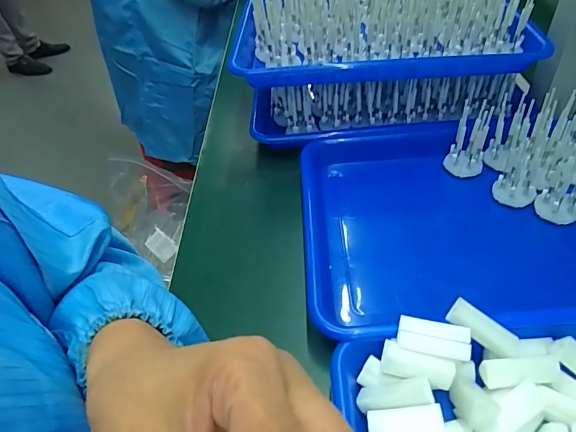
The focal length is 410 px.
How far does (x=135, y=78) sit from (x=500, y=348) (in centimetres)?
119.7

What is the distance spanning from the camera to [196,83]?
1.129m

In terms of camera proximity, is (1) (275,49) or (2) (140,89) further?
(2) (140,89)

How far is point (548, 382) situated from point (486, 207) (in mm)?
197

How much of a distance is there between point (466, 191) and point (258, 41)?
294 millimetres

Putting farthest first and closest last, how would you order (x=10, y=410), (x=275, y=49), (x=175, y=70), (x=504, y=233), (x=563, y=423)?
1. (x=175, y=70)
2. (x=275, y=49)
3. (x=504, y=233)
4. (x=563, y=423)
5. (x=10, y=410)

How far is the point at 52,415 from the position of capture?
18.4 centimetres

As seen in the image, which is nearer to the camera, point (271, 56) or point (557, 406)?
point (557, 406)

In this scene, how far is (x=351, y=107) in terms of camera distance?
52.8 cm

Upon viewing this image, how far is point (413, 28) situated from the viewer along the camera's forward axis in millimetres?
474

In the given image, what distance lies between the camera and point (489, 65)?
0.412 metres

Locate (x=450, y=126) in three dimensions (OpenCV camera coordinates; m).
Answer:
(0.183, -0.100, 0.455)

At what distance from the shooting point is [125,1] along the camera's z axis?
1.075 meters

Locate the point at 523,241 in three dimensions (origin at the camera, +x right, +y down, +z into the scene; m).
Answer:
(0.229, 0.025, 0.390)

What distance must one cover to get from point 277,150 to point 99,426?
0.379 m

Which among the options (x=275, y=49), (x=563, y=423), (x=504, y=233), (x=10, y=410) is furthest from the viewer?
(x=275, y=49)

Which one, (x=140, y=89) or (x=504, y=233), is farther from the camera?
(x=140, y=89)

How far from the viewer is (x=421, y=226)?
1.434 feet

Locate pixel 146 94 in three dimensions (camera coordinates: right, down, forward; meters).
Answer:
(-0.401, -0.347, 1.220)

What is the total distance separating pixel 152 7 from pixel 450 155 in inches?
36.36

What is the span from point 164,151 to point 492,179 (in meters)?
1.091

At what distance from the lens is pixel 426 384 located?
25.3 centimetres

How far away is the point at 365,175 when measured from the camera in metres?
0.459
